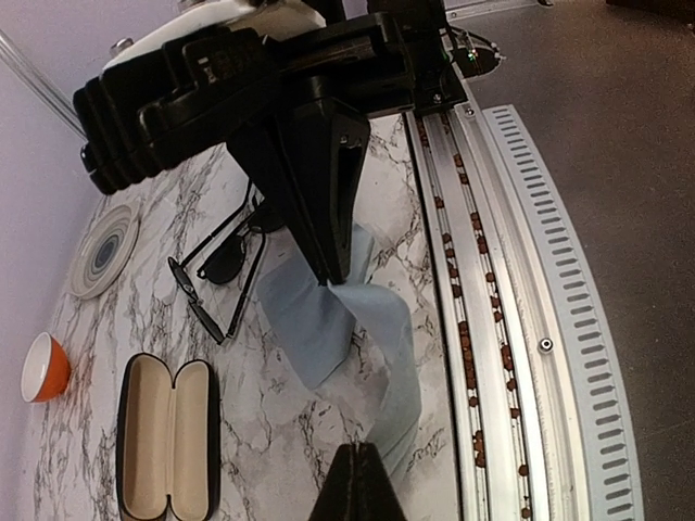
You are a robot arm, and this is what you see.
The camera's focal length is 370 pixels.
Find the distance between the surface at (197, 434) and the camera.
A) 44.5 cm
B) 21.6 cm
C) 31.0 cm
C
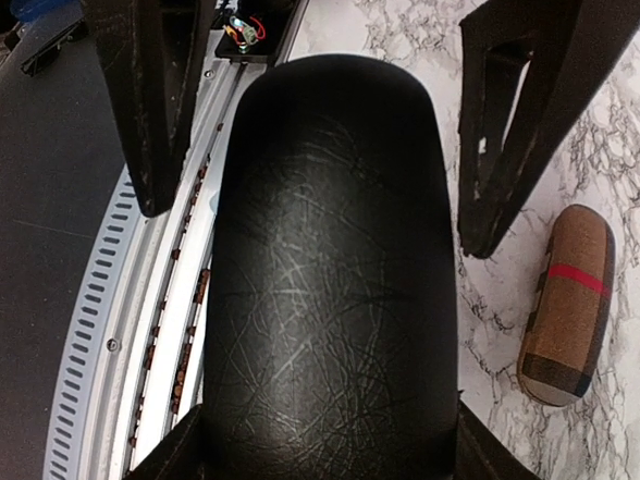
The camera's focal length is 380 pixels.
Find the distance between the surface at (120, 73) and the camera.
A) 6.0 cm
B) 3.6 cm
A
